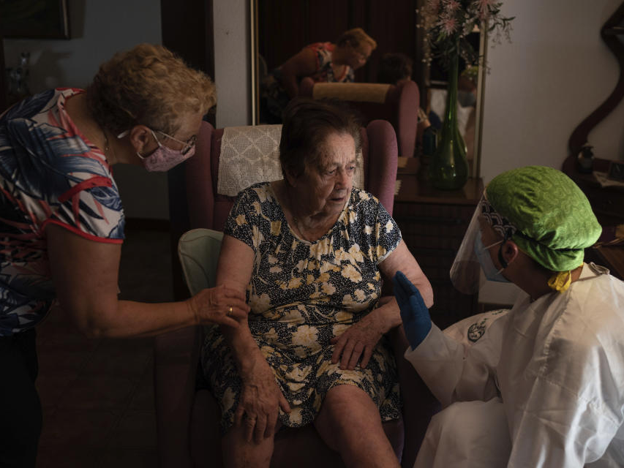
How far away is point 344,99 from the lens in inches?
112

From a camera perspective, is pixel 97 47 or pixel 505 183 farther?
pixel 97 47

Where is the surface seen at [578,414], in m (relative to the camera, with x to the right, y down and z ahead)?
(0.50, 0.34, 1.21)

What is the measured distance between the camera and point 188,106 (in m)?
1.33

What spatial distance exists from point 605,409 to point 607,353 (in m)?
0.11

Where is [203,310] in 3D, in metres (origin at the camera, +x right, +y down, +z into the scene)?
(-0.24, 0.17, 1.46)

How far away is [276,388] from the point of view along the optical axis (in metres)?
1.64

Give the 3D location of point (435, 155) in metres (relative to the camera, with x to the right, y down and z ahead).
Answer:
(0.52, -0.33, 2.72)

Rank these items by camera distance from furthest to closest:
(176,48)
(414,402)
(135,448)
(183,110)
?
(176,48) → (135,448) → (414,402) → (183,110)

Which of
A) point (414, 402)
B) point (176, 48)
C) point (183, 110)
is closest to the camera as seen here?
point (183, 110)

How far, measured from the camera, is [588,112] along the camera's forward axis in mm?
2871

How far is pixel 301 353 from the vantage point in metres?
1.78

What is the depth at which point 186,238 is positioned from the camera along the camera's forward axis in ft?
6.23

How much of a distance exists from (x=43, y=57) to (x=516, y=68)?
3328 millimetres

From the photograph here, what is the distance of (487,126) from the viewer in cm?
294

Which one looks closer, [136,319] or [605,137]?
[136,319]

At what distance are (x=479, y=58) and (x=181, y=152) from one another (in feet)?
5.94

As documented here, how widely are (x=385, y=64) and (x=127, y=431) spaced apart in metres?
1.83

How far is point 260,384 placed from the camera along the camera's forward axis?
163 centimetres

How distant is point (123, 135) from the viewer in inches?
51.5

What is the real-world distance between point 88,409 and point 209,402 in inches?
42.7

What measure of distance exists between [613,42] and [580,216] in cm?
182

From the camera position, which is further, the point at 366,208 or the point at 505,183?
the point at 366,208
